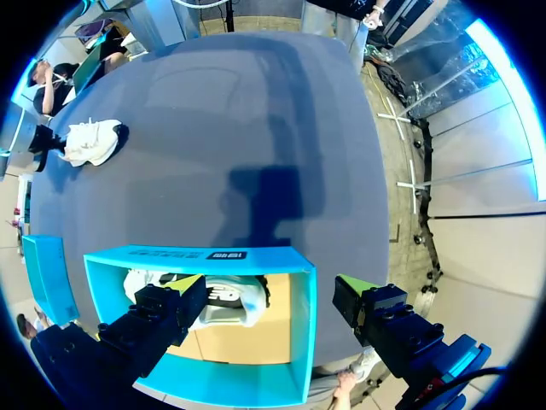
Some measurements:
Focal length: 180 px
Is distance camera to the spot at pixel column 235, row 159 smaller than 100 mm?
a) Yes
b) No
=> b) No
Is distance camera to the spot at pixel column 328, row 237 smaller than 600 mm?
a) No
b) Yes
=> b) Yes
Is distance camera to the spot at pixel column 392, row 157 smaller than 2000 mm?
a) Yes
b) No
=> a) Yes
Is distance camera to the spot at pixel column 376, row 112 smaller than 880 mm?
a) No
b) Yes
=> a) No
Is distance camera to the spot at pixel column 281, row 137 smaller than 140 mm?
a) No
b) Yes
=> a) No
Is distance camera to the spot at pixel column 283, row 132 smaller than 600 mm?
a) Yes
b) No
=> a) Yes
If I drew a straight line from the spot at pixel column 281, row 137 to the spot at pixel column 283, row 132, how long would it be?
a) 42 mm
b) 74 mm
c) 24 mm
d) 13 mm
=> d) 13 mm
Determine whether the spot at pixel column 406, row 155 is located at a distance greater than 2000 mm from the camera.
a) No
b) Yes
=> a) No
